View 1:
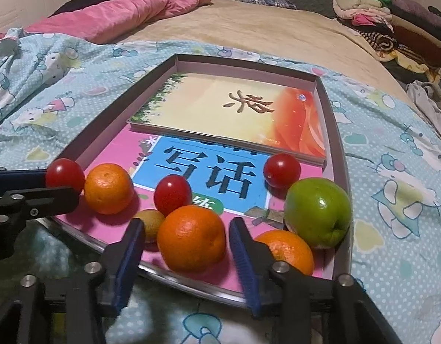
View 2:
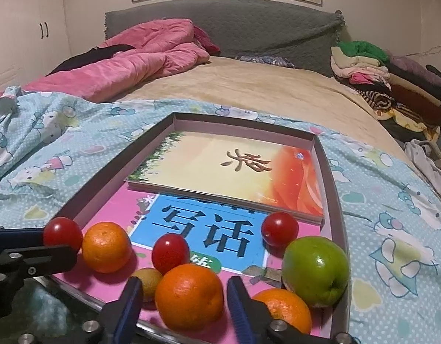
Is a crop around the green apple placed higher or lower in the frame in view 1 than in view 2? Higher.
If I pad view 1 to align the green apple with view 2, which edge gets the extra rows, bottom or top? Top.
